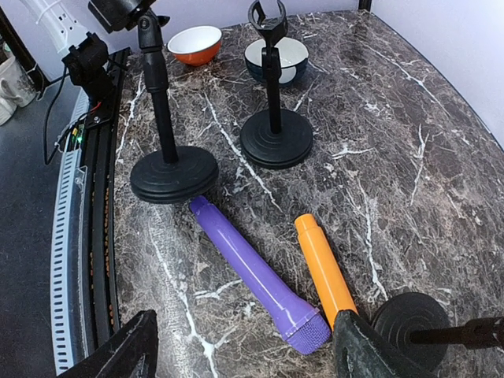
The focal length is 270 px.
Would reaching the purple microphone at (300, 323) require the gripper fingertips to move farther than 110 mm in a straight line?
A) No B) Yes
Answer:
B)
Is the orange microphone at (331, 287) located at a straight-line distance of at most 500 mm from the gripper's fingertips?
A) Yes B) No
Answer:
A)
